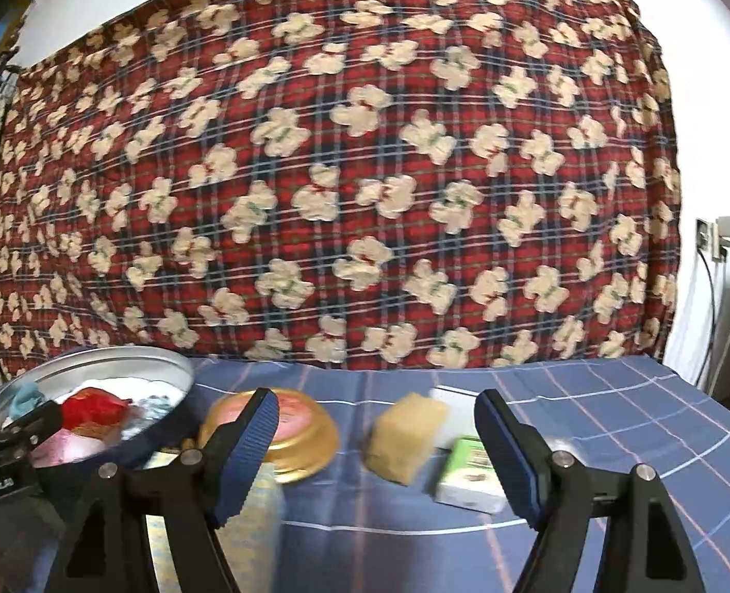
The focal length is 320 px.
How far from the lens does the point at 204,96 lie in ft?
1.211

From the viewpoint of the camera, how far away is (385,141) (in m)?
0.383

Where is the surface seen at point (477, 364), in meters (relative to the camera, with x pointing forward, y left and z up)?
(0.464, -0.174, -0.106)

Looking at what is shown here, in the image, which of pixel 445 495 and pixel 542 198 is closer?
pixel 445 495

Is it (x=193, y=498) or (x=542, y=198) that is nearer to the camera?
(x=193, y=498)

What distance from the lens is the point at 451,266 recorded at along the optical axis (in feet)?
1.421

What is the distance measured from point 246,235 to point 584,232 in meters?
0.508

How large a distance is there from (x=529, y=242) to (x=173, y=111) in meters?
0.590

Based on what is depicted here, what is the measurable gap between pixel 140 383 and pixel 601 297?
0.714m

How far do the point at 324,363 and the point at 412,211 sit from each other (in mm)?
256

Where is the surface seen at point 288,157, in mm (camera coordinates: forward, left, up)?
(381, 101, 183)

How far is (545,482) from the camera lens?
6.0 cm

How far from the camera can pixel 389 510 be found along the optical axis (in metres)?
0.194

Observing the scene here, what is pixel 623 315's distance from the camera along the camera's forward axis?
433 mm

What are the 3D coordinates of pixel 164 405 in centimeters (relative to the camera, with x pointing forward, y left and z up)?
(24.8, 19.4, -10.2)

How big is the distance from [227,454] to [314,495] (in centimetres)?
17.5

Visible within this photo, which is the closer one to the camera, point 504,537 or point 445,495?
point 504,537

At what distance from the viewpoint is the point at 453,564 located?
14.1cm

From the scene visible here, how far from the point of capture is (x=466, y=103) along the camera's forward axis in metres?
0.375

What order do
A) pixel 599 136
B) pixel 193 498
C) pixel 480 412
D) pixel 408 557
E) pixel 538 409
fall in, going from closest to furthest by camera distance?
pixel 193 498, pixel 480 412, pixel 408 557, pixel 538 409, pixel 599 136

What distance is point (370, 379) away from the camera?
419 mm

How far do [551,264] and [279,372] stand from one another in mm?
438

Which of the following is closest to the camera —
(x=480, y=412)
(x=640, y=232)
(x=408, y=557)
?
(x=480, y=412)
